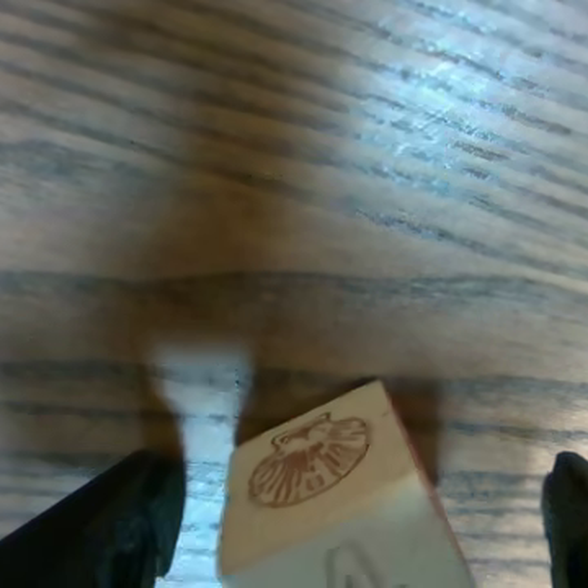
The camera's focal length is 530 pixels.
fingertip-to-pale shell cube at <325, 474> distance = 0.017 m
